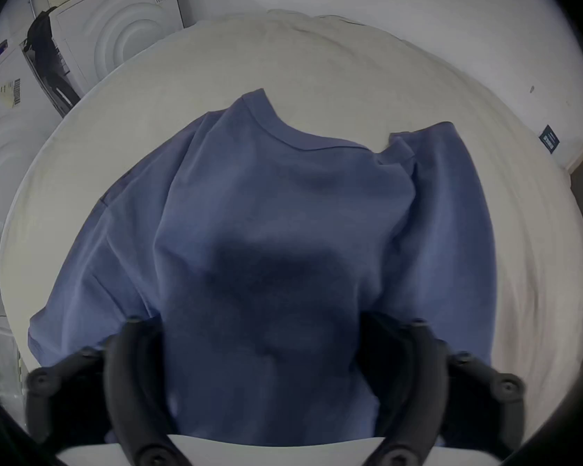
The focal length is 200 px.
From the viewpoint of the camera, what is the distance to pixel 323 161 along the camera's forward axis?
16.2 centimetres

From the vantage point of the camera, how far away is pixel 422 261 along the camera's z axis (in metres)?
0.141

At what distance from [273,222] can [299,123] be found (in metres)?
0.081

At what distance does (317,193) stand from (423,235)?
0.098m

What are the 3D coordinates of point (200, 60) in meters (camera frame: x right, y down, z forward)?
(-0.132, -0.256, 0.196)

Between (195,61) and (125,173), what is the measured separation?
0.220 meters

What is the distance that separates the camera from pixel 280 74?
0.171 meters

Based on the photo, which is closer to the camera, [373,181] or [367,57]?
[373,181]

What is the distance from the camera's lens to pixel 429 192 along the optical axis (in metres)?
0.158

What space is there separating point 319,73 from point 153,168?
20.8 centimetres

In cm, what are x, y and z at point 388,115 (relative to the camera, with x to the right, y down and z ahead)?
(9.4, -10.9, 15.3)

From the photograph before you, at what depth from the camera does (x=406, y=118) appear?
155 mm

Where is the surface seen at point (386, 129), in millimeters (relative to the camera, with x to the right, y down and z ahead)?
(84, -88, 145)

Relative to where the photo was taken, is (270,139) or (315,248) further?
(270,139)

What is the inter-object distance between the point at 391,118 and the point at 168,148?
0.223 meters

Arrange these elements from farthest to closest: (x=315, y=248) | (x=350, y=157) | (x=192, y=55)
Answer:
(x=192, y=55) → (x=350, y=157) → (x=315, y=248)

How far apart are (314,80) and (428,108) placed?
14.6cm

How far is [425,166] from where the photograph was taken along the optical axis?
169 mm

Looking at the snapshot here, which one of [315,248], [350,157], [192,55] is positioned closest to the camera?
[315,248]

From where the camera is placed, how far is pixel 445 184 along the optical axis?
15.9 centimetres

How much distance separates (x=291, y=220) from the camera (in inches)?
5.72

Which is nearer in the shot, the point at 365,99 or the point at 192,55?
the point at 365,99

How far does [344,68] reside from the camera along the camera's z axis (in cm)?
18.8
